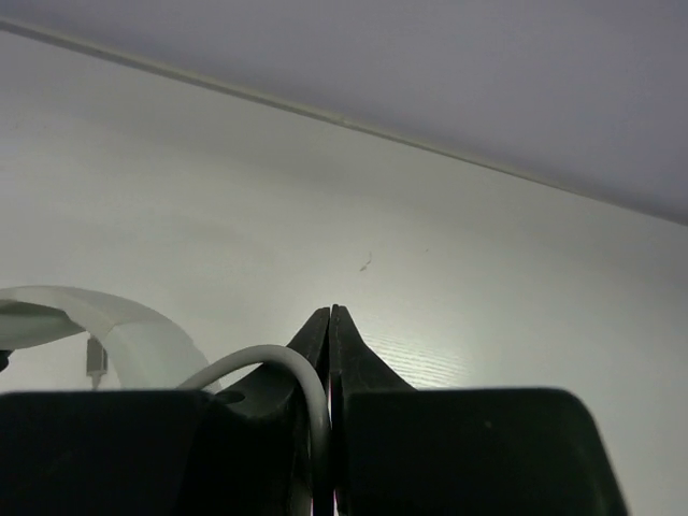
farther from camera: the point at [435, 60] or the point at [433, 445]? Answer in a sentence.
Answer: Of the point at [435, 60] and the point at [433, 445], the more distant from the viewpoint is the point at [435, 60].
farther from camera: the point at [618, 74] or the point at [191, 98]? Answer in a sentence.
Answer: Of the point at [618, 74] and the point at [191, 98], the more distant from the viewpoint is the point at [191, 98].
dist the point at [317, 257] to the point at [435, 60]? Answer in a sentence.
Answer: A string stretched from the point at [317, 257] to the point at [435, 60] would measure 25.8 cm.
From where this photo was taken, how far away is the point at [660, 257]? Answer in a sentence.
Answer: The distance between the lens and the point at [660, 257] is 56.3 cm.
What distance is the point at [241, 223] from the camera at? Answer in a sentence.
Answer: In camera coordinates, the point at [241, 223] has a depth of 49.4 cm.
